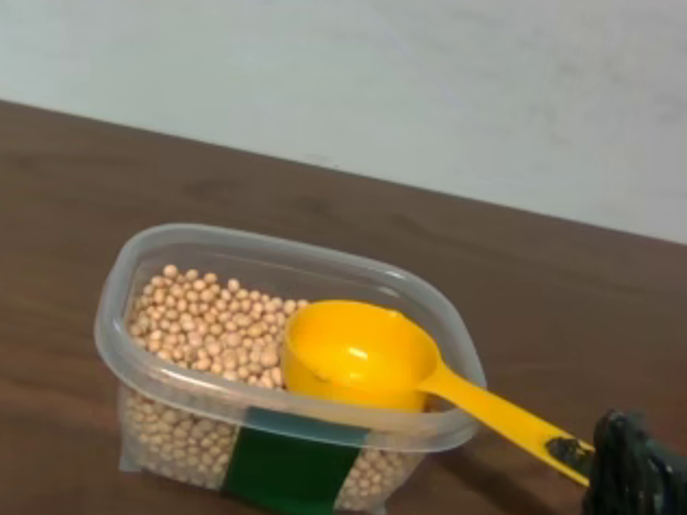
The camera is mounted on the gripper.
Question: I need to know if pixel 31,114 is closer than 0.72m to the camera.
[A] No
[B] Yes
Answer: [B]

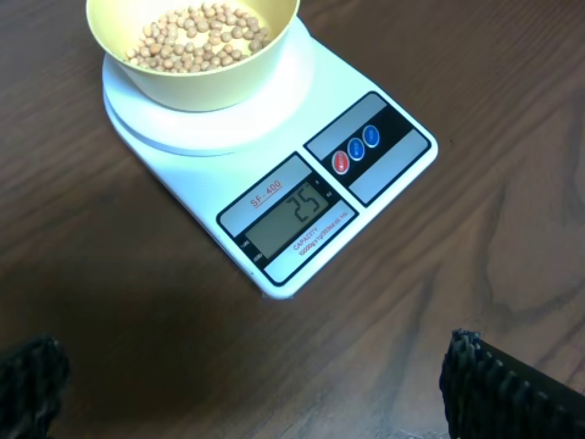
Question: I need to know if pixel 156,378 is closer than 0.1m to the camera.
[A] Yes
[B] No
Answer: [B]

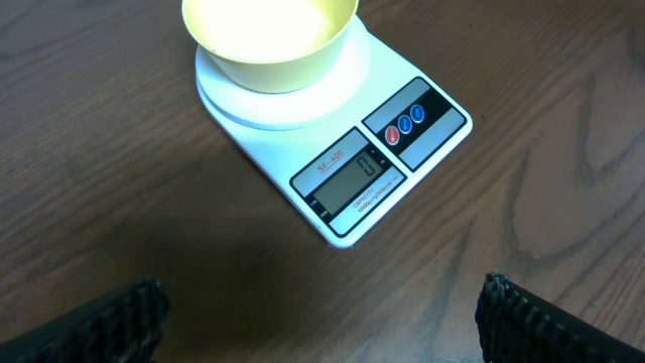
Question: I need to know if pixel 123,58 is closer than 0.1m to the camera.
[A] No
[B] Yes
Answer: [A]

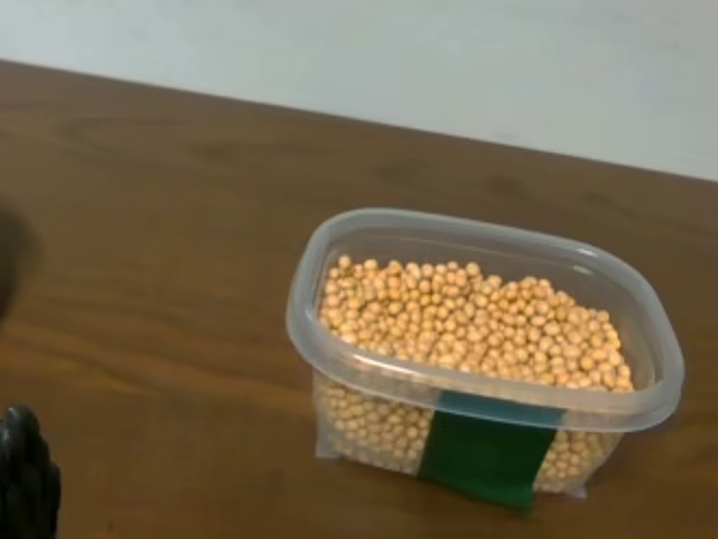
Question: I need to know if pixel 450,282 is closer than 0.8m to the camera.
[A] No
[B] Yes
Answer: [B]

